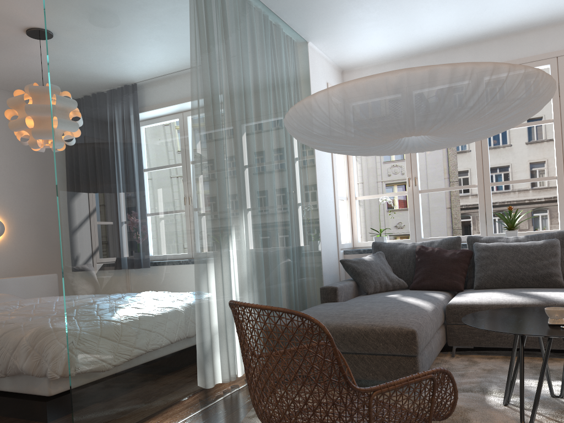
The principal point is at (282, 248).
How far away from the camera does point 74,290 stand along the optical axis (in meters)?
2.05

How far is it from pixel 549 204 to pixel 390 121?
57.4 m

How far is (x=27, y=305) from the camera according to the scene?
3.85 meters

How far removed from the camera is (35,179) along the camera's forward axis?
5.62m

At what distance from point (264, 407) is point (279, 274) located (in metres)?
2.06

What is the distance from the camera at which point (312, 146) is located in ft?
9.87

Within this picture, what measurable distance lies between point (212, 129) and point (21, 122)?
175 cm

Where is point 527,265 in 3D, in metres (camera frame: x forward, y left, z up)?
(3.89, -1.96, -0.14)

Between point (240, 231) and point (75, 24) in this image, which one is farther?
point (240, 231)

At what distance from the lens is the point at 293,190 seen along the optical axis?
4.09 m

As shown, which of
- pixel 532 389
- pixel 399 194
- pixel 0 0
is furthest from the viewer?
pixel 399 194

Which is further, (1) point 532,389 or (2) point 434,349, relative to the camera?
(2) point 434,349

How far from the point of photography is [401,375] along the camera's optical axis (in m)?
2.72

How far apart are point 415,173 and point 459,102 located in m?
2.94

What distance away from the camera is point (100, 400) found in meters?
2.14

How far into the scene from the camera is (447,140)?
2789 millimetres

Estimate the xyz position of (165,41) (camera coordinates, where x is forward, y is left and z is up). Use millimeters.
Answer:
(2678, 641, 1139)

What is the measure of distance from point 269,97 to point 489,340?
2415 mm

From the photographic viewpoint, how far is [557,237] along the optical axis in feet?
13.2

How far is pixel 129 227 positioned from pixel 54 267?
13.0ft

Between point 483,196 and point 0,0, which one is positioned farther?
point 483,196

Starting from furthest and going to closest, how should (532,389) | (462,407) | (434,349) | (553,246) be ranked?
(553,246), (434,349), (532,389), (462,407)

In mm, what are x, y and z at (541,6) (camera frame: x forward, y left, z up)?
(4134, -2200, 2052)
